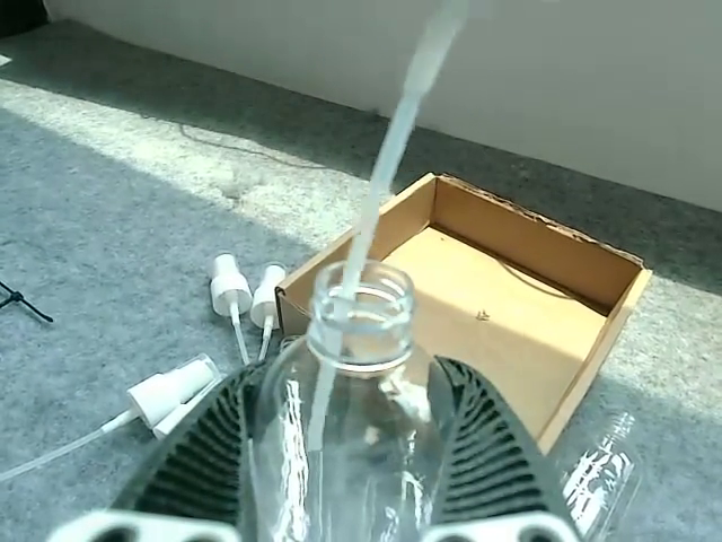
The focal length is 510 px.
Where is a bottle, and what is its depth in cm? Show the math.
Pixel: (364, 488)
Edge pixels: (257, 401), (452, 401)
Apparent size = 452 - 257 = 195 px
Physical size ~ 4.1 cm
Depth = focal length * physical size / apparent size = 510 * 4.1 / 195 = 10.7 cm
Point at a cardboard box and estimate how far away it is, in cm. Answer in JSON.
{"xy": [525, 299], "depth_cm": 32.8}
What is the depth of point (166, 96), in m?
0.511
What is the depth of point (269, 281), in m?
0.308
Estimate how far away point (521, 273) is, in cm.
34.4
